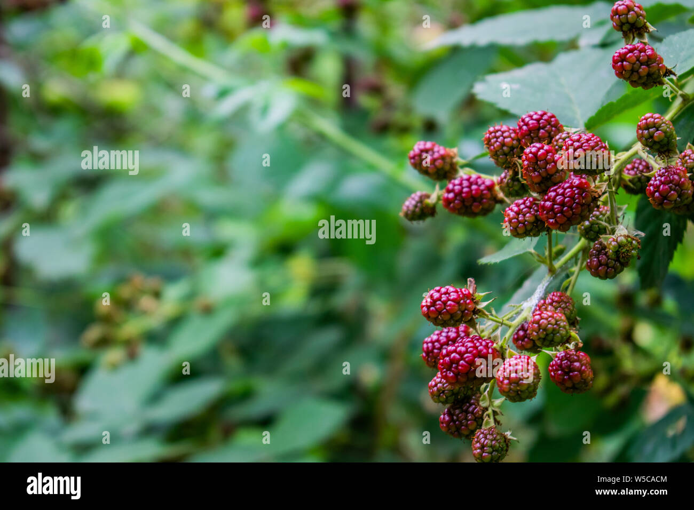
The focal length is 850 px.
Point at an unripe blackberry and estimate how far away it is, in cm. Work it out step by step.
Pixel: (468, 361)
Endpoints: (439, 369), (498, 351)
Size in pixels = √((498 − 439)² + (369 − 351)²) = 62 px
True size ≈ 1.6 cm
Distance from the camera = focal length × true size ÷ size in pixels = 850 × 1.6 ÷ 62 = 21.9 cm
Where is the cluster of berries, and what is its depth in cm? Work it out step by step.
Pixel: (494, 364)
Endpoints: (429, 389), (577, 323)
Size in pixels = √((577 − 429)² + (389 − 323)²) = 162 px
True size ≈ 4.1 cm
Distance from the camera = focal length × true size ÷ size in pixels = 850 × 4.1 ÷ 162 = 21.5 cm
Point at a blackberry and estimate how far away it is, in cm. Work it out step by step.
Pixel: (568, 203)
Endpoints: (545, 222), (590, 185)
Size in pixels = √((590 − 545)² + (222 − 185)²) = 58 px
True size ≈ 1.4 cm
Distance from the camera = focal length × true size ÷ size in pixels = 850 × 1.4 ÷ 58 = 20.5 cm
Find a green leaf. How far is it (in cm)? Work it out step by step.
Pixel: (554, 86)
Endpoints: (478, 96), (615, 79)
Size in pixels = √((615 − 478)² + (96 − 79)²) = 138 px
True size ≈ 4.4 cm
Distance from the camera = focal length × true size ÷ size in pixels = 850 × 4.4 ÷ 138 = 27.1 cm
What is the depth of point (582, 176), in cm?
20.9
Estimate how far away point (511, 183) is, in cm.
23.0
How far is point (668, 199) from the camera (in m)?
0.207
